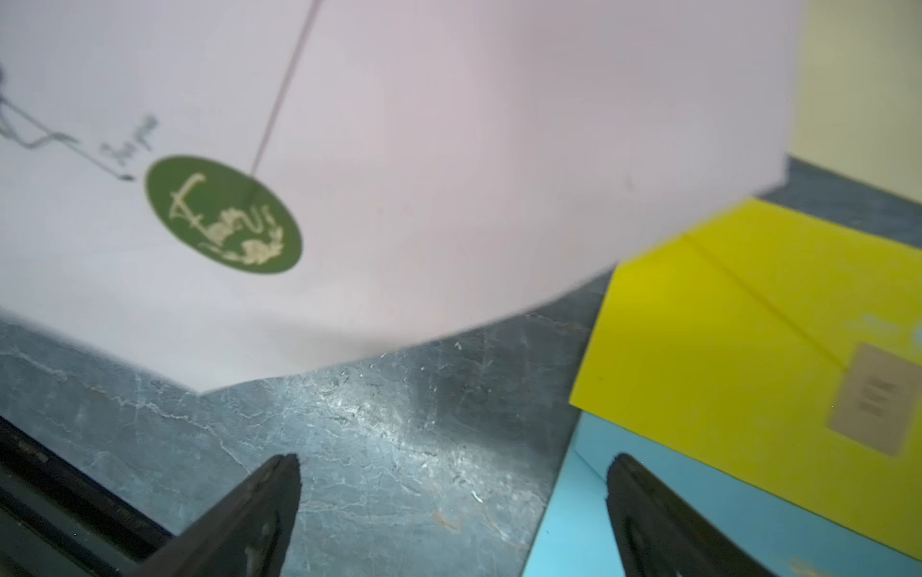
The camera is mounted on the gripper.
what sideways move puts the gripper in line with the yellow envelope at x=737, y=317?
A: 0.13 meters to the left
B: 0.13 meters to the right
B
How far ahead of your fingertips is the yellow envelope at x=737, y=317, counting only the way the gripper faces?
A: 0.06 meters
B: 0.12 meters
A
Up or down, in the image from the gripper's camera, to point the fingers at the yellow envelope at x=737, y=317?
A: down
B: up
B
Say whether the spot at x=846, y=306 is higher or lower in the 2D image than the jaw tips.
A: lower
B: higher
B
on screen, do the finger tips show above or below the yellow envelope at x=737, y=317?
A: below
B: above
A
